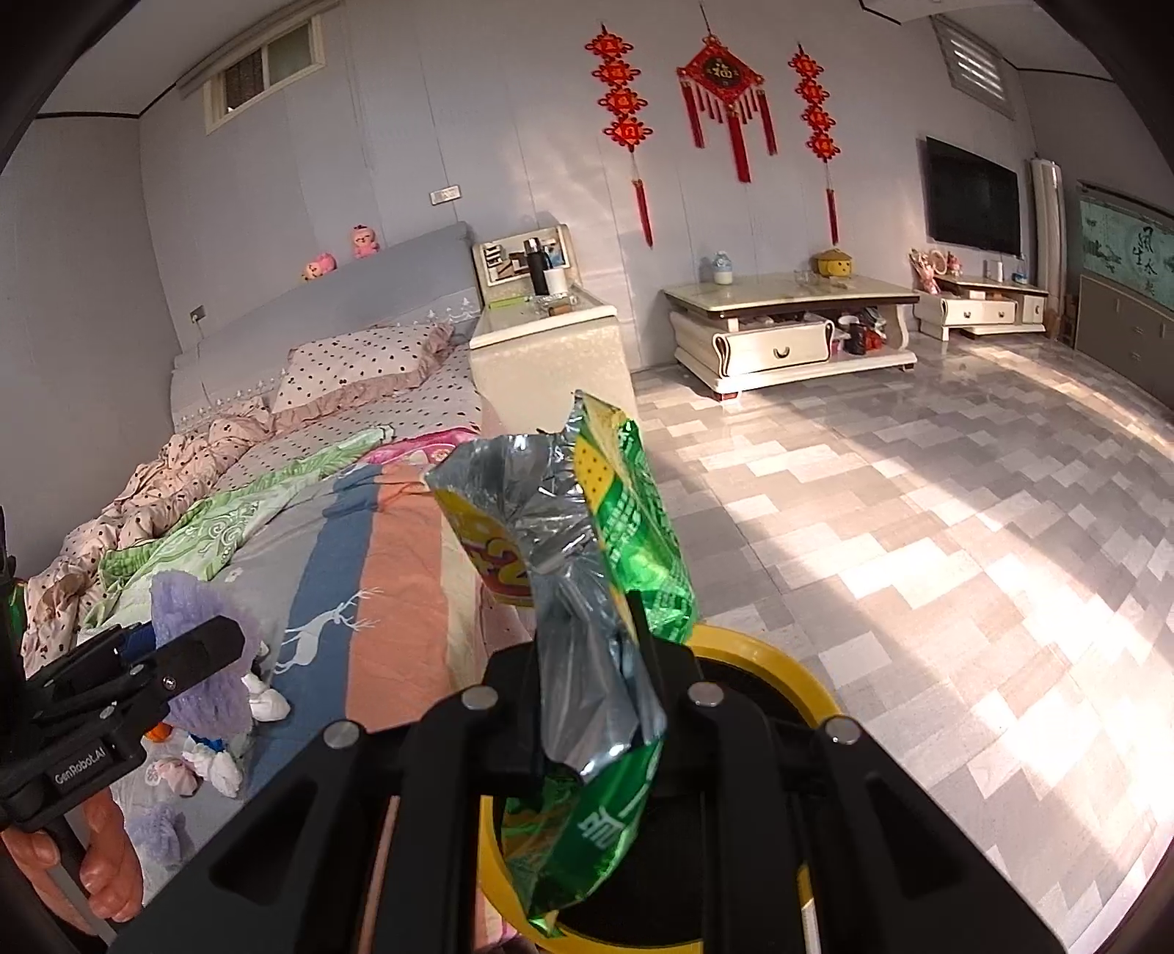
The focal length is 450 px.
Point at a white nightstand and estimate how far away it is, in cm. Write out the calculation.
Pixel: (532, 362)
Endpoints: (473, 378), (622, 348)
Size in pixels = √((622 - 473)² + (378 - 348)²) = 152 px
Real size ≈ 45.0 cm
Depth = focal length · real size / size in pixels = 450 · 45.0 / 152 = 133.2 cm
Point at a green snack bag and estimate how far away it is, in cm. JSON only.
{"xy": [569, 505], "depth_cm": 11.2}
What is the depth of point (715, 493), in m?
1.420
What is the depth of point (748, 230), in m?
2.140
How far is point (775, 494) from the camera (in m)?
1.352
